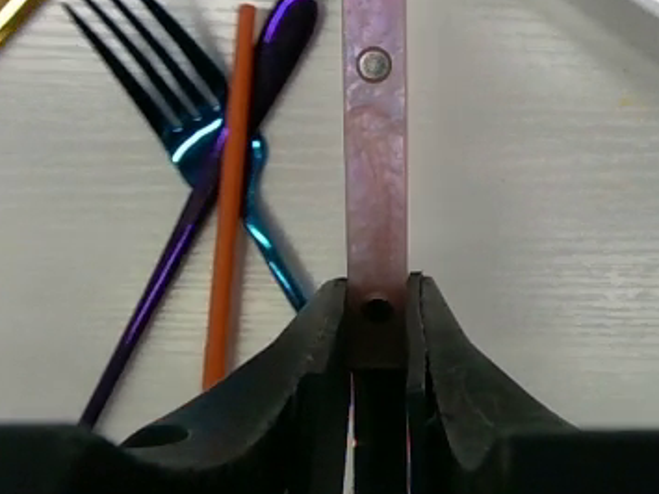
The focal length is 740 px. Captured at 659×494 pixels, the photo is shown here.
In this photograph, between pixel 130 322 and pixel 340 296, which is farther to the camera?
pixel 130 322

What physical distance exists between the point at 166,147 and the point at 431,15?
0.07 meters

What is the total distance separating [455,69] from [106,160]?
9.2cm

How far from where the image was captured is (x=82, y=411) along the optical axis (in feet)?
0.70

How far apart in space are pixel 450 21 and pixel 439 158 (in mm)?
34

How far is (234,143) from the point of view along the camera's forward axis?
18.2 cm

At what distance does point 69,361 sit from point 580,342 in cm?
13.8

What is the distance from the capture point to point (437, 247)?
0.19 m

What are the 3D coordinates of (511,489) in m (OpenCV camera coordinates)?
(0.008, 0.011, 0.032)

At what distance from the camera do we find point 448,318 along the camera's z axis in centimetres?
11.9

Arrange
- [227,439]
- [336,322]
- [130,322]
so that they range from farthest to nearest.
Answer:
[130,322] → [336,322] → [227,439]

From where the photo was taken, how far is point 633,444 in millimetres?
33

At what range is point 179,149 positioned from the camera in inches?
7.43

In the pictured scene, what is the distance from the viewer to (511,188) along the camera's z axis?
0.595 feet

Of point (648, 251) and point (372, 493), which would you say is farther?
point (648, 251)

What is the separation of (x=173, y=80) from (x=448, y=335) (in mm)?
108

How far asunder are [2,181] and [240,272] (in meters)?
0.07

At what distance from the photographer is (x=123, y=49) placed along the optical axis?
18.5cm

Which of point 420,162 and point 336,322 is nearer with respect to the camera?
point 336,322

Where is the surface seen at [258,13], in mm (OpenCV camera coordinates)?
(-17, -57, 178)

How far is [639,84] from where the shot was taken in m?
0.17

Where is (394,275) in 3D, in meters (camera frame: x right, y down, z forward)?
(0.012, 0.005, 0.131)

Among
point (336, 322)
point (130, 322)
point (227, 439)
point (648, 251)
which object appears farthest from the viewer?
point (130, 322)
